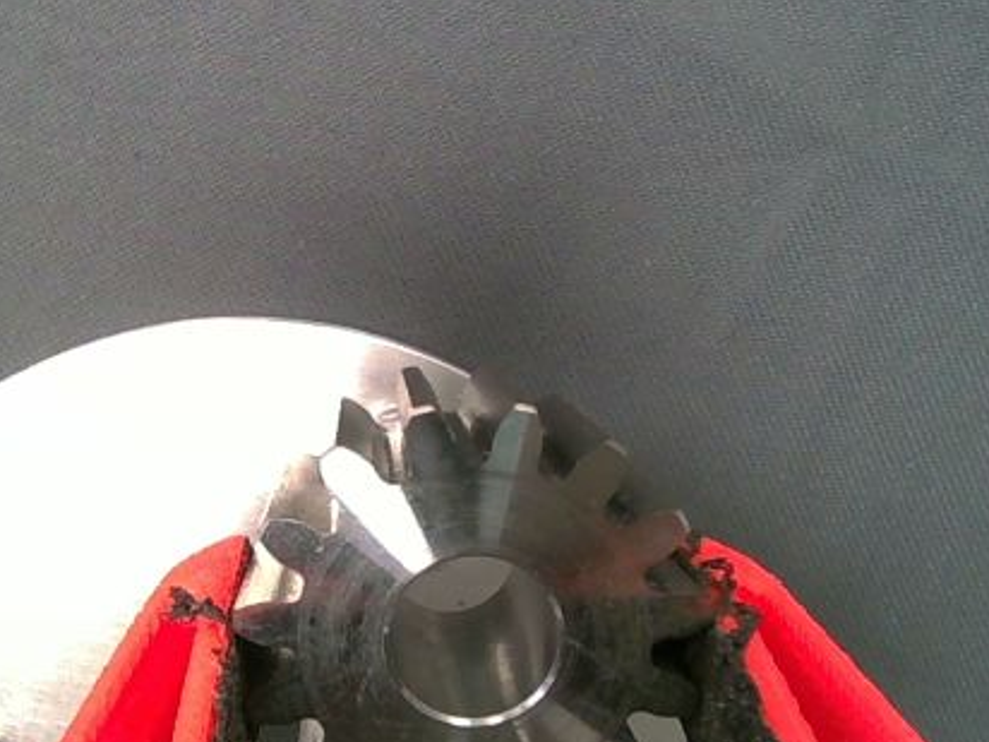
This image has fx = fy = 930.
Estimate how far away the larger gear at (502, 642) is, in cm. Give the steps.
Real size ≈ 3.8 cm
Opposite edges: (279, 488), (628, 729)
Size in the image = sqrt((628 - 279)^2 + (729 - 488)^2) = 424 px
Distance = focal length * real size / size in the image = 930 * 3.8 / 424 = 8.3 cm
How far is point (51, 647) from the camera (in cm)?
12.9
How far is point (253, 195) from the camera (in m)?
0.131
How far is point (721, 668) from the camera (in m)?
0.077
